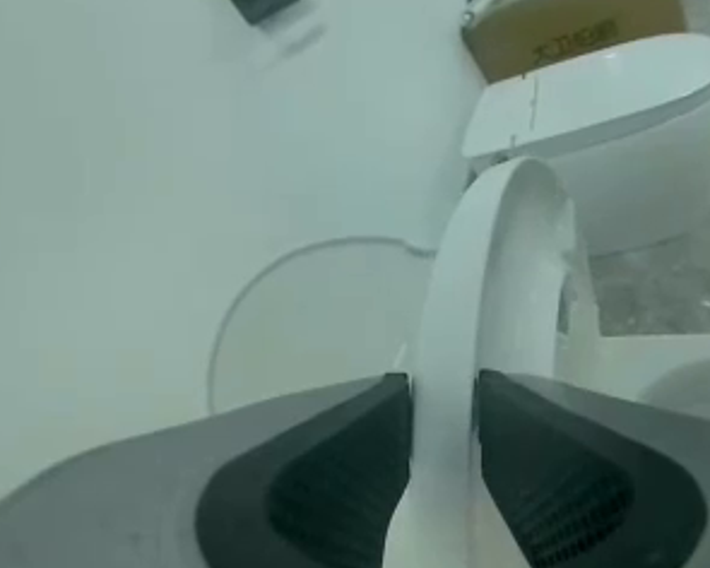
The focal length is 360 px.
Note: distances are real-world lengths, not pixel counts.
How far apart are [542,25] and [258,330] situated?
4.525 feet

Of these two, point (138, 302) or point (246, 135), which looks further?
point (246, 135)

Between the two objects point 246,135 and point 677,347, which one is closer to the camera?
point 677,347

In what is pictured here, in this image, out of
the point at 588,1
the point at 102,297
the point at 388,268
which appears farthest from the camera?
the point at 588,1

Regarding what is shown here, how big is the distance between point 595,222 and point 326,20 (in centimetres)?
85.7

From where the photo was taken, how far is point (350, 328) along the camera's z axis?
30.4 centimetres

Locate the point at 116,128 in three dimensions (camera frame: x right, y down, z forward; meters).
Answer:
(-0.332, -0.189, 0.440)

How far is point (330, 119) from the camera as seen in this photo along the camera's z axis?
0.698 m

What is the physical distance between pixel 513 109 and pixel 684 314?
0.695 m

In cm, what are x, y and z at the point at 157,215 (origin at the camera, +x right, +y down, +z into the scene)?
(-27.3, -8.3, 48.4)

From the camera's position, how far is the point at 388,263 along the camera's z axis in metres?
0.339

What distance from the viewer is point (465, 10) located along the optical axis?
1.101 m

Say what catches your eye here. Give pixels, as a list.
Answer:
- toilet seat [497,280]

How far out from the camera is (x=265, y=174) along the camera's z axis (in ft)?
1.969

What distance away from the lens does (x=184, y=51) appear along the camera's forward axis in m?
0.492

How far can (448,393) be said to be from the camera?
0.370 feet

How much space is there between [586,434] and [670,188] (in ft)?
3.109

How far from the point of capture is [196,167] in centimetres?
51.9
